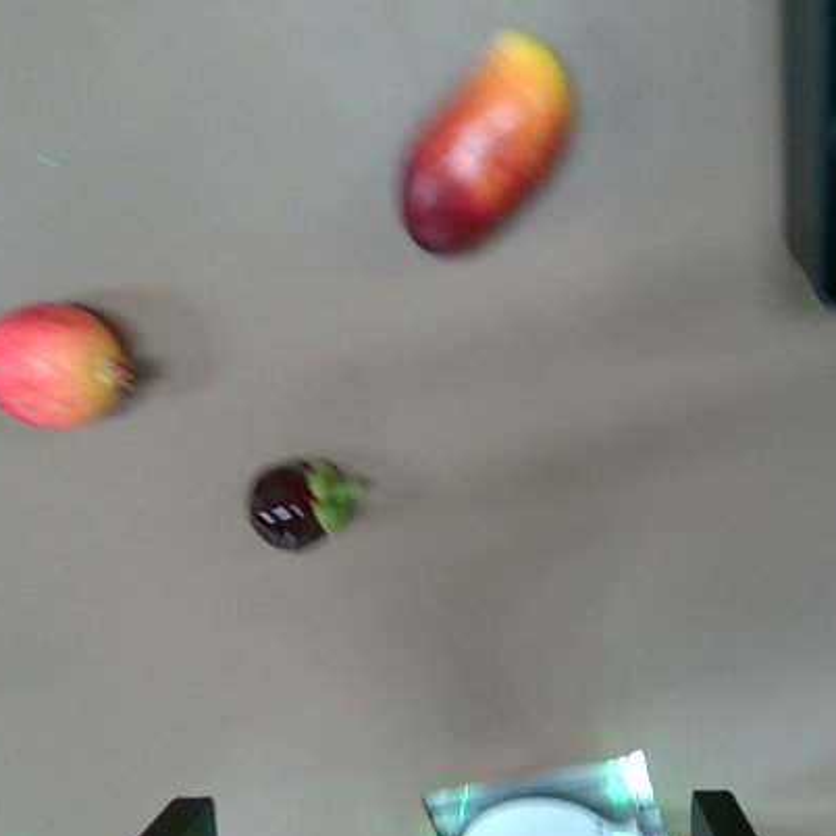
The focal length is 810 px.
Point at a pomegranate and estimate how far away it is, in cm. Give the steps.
Pixel: (48, 367)
Edges: (18, 309), (93, 421)
Apparent size = √((93 - 18)² + (421 - 309)²) = 135 px
Real size ≈ 7.6 cm
Depth = focal length × real size / apparent size = 810 × 7.6 / 135 = 45.6 cm
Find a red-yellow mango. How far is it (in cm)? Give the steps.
Pixel: (485, 144)
Edges: (412, 236), (558, 63)
Apparent size = √((558 - 412)² + (236 - 63)²) = 226 px
Real size ≈ 11.6 cm
Depth = focal length × real size / apparent size = 810 × 11.6 / 226 = 41.6 cm
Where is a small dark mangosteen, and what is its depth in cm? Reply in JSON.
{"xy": [302, 504], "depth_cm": 51.8}
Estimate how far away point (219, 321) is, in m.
0.52
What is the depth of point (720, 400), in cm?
52.6
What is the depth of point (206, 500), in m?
0.58
